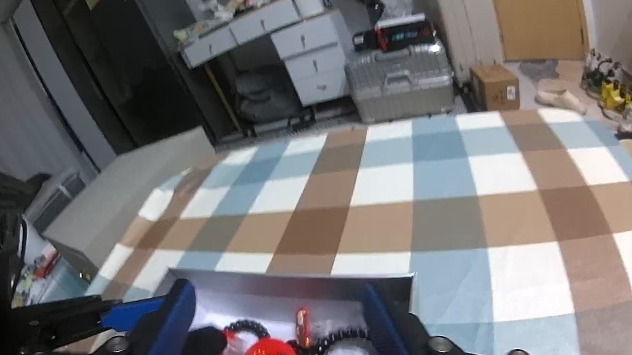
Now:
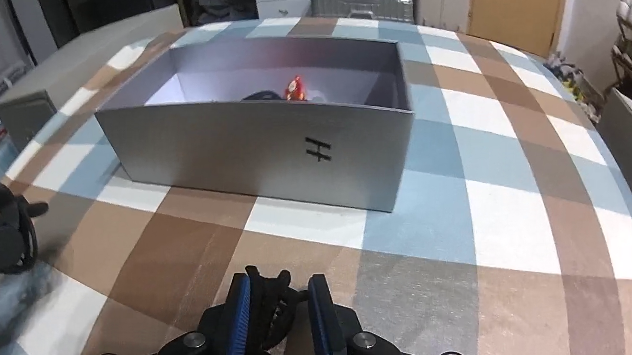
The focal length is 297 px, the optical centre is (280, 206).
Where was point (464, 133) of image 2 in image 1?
[505, 331]
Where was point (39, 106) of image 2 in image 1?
[82, 259]
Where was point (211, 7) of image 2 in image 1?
[251, 94]
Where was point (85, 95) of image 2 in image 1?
[122, 254]
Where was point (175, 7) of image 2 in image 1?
[200, 131]
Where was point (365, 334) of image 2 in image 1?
on the gripper
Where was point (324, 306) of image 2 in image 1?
on the gripper
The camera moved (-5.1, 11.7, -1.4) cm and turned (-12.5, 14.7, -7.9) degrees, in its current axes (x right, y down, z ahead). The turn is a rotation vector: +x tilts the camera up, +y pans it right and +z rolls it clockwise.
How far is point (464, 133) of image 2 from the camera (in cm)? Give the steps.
Match in image 1: (505, 331)
Lens distortion: too large to triangulate
Estimated depth ≈ 19.2 cm
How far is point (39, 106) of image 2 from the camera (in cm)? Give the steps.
Match in image 1: (82, 259)
Lens distortion: too large to triangulate
Estimated depth ≈ 34.4 cm
